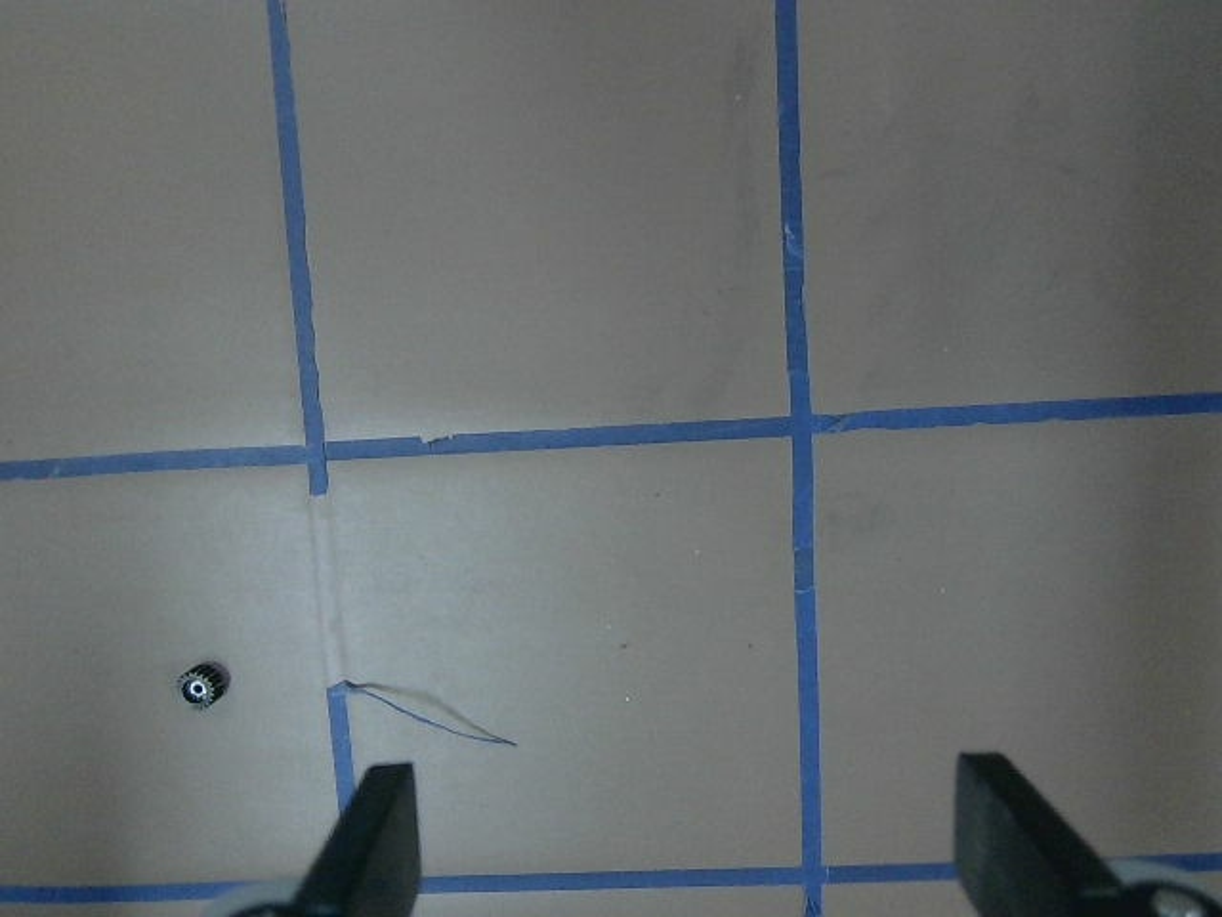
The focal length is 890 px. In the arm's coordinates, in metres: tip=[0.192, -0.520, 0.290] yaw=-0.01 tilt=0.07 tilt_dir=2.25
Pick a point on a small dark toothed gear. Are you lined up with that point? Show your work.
Small dark toothed gear: at (205, 682)
Where the gripper would land: (667, 540)
Offset right in the image ~ -0.242 m
Offset up in the image ~ -0.071 m
Image right, in the arm's axes = (cos(yaw), sin(yaw)) = (cos(-0.01), sin(-0.01)) = (1.000, -0.010)
Image up, in the arm's axes = (-sin(yaw), cos(yaw)) = (0.010, 1.000)
Move = offset right * image right + offset up * image up = -0.242 * (1.000, -0.010) + (-0.071) * (0.010, 1.000) = (-0.243, -0.069) m
New position = tip + move = (0.192, -0.520) + (-0.243, -0.069) = (-0.051, -0.589) m
Length of the move = sqrt((-0.243)**2 + (-0.069)**2) = 0.253 m
Lined up (within 0.02 m)? 0.253 >= 0.02, so no
